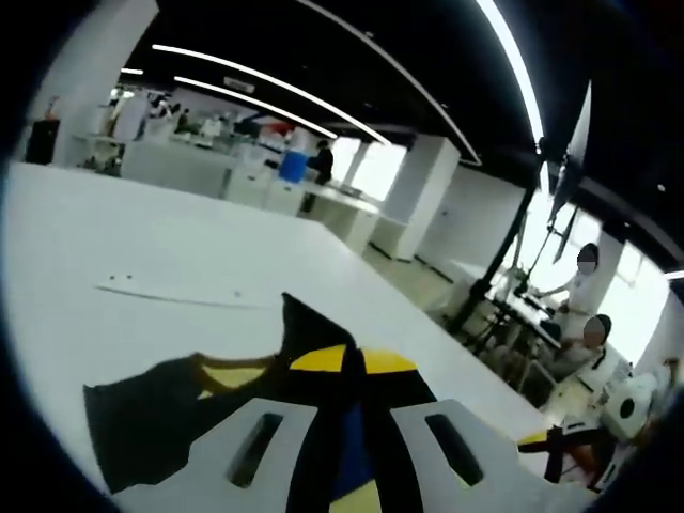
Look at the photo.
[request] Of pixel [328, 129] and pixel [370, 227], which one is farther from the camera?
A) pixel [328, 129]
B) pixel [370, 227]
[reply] A)
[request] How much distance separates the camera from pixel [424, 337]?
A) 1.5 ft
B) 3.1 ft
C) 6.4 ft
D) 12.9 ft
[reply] A)
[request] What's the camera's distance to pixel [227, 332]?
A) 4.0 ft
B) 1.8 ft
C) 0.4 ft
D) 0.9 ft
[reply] D)
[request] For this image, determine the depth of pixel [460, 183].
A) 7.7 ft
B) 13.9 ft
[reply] B)
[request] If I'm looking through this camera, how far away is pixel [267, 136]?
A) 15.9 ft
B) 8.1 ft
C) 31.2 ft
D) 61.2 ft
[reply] A)
